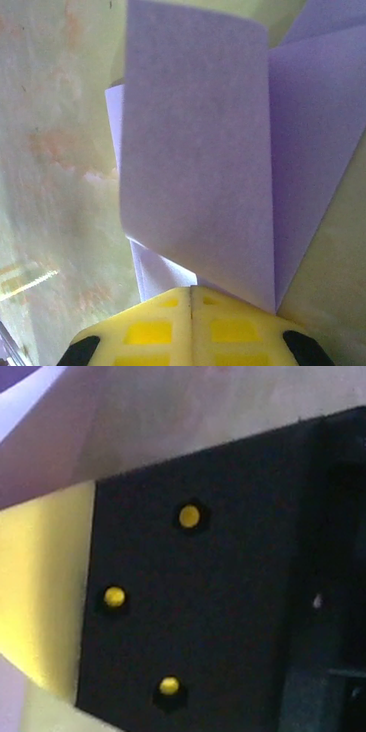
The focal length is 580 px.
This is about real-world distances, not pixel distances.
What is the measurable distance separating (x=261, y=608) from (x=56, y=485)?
0.211ft

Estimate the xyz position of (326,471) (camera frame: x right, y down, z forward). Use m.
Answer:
(0.021, -0.011, 0.091)

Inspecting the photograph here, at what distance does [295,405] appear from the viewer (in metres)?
0.211

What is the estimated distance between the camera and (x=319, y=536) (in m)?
0.093

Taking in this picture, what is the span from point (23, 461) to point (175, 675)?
0.062m

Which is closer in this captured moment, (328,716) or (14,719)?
(328,716)

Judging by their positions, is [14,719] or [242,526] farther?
[14,719]

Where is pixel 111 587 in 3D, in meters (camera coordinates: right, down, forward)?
(-0.011, 0.006, 0.091)

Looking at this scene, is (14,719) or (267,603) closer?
(267,603)

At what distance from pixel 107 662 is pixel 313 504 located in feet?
0.130

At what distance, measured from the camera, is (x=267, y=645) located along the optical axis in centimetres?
9.0

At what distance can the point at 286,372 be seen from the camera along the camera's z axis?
205mm

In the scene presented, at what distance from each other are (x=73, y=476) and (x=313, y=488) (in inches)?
2.59

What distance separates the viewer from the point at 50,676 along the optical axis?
92 millimetres

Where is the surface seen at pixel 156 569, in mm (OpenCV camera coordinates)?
(-4, 3, 90)

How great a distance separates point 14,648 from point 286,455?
53 mm

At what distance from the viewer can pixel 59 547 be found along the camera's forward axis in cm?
9.1

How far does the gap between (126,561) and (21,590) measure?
0.063 feet

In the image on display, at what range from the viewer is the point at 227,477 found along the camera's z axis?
0.088 meters

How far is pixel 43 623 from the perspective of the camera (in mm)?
92

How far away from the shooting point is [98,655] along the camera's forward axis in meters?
0.091
